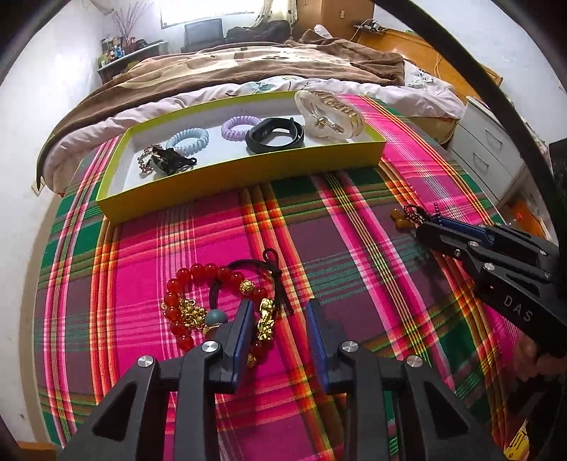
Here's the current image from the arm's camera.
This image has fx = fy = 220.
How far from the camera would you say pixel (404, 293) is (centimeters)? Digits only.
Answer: 13.5
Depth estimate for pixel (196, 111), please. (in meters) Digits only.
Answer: 0.228
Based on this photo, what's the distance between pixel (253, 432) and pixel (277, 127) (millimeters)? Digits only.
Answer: 281
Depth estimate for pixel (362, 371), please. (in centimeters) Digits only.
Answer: 6.3
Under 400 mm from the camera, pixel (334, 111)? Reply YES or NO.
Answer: YES.
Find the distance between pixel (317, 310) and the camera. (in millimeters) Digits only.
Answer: 101
